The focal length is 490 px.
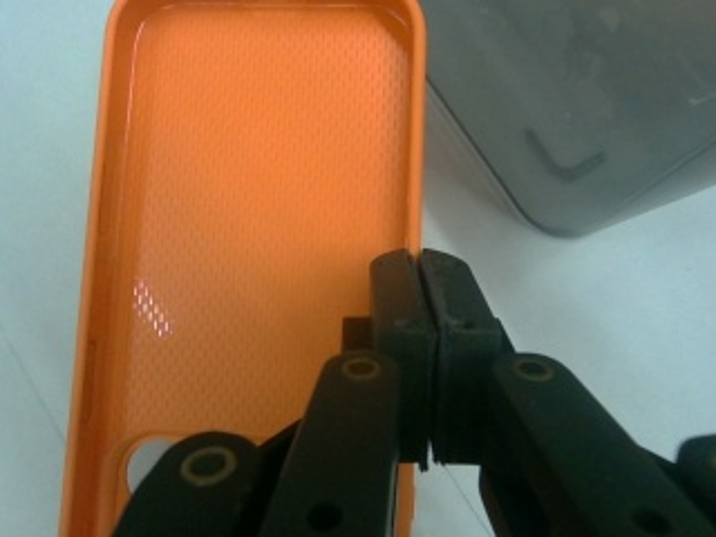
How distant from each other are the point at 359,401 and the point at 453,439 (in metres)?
0.020

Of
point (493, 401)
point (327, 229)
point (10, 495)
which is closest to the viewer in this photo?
point (493, 401)

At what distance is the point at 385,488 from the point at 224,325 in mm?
60

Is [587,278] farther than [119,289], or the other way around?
[587,278]

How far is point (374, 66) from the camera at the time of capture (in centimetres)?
10.1

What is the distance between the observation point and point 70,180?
0.529ft

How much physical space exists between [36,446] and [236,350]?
96 millimetres

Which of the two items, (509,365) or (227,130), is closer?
(509,365)

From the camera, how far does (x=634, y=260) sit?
0.531ft

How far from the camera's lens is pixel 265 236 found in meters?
0.101

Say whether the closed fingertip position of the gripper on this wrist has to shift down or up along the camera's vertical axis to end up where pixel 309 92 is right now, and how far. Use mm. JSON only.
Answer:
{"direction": "up", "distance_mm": 43}

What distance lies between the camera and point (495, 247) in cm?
16.1

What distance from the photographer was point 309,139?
102mm

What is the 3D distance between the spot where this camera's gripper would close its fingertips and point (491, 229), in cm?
6.3

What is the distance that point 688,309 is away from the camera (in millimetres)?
160

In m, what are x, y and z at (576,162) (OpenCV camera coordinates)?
(0.054, -0.027, 0.120)

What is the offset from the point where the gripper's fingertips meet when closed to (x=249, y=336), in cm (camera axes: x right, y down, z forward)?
(-3.4, 0.8, -1.2)

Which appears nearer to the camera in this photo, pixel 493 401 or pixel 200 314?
pixel 493 401

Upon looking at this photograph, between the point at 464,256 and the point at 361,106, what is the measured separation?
0.075 meters

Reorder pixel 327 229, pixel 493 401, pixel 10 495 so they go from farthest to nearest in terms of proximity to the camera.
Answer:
pixel 10 495
pixel 327 229
pixel 493 401

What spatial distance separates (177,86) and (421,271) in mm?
65

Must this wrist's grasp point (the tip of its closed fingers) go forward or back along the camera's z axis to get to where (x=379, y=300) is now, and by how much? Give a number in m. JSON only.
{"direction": "back", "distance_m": 0.032}

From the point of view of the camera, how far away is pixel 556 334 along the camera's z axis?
158 millimetres

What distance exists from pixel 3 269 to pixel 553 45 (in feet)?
0.559

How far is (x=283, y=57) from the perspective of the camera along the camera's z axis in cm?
10.2

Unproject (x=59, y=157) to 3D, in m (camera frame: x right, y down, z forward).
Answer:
(-0.099, -0.037, 0.162)

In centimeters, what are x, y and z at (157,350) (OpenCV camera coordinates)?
(-4.1, 1.7, 10.0)
